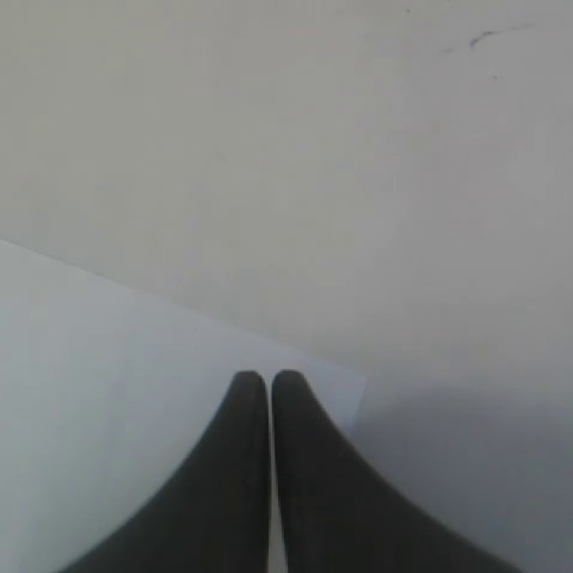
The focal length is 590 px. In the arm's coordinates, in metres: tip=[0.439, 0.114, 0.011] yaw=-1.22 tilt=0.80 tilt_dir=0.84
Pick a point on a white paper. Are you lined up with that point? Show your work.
White paper: at (45, 390)
Going straight down, the gripper lands at: (288, 430)
Offset right in the picture ~ -0.074 m
Offset up in the picture ~ 0.011 m
Picture right, in the arm's axes = (cos(yaw), sin(yaw)) = (cos(-1.22), sin(-1.22)) = (0.344, -0.939)
Picture up, in the arm's axes = (-sin(yaw), cos(yaw)) = (0.939, 0.344)
Move = offset right * picture right + offset up * picture up = -0.074 * (0.344, -0.939) + 0.011 * (0.939, 0.344) = (-0.015, 0.073) m
Goal = tip + move = (0.439, 0.114) + (-0.015, 0.073) = (0.424, 0.187) m
Distance to move = sqrt((-0.015)**2 + 0.073**2) = 0.075 m
Lined up (within 0.02 m)? 0.075 >= 0.02, so no
